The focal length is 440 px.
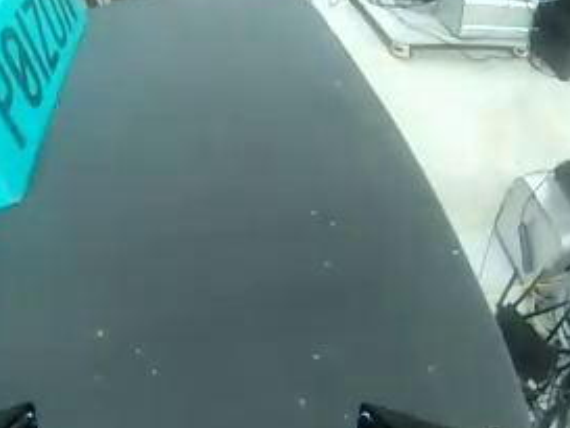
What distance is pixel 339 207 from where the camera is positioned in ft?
1.17

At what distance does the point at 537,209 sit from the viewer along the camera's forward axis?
2.999 ft

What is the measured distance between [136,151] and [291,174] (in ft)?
0.50

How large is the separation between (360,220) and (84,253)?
0.23 metres

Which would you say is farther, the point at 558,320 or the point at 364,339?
the point at 558,320

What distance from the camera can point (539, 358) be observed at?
0.87 m

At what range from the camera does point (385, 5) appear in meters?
1.93

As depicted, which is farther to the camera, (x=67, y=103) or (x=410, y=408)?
(x=67, y=103)

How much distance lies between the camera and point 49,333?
0.950 ft

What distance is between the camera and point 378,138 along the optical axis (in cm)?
40.8

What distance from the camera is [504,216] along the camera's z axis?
1045 millimetres

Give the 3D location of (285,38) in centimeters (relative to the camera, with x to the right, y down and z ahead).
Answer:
(0.7, -22.1, 52.8)

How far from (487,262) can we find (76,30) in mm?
1048

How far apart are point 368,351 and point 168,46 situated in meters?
0.45

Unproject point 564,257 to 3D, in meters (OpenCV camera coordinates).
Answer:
(0.656, 0.079, 0.872)

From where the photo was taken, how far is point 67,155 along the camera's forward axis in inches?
16.15

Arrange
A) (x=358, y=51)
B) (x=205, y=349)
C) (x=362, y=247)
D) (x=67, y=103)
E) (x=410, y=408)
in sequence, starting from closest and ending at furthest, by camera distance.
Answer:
(x=410, y=408) → (x=205, y=349) → (x=362, y=247) → (x=67, y=103) → (x=358, y=51)

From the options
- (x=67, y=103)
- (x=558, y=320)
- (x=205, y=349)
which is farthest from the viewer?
(x=558, y=320)

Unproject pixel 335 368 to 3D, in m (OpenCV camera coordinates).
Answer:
(0.035, 0.099, 0.275)

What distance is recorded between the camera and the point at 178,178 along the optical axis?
1.255ft

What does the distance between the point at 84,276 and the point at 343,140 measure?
0.843ft

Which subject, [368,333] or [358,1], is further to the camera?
[358,1]

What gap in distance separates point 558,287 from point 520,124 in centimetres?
87.0
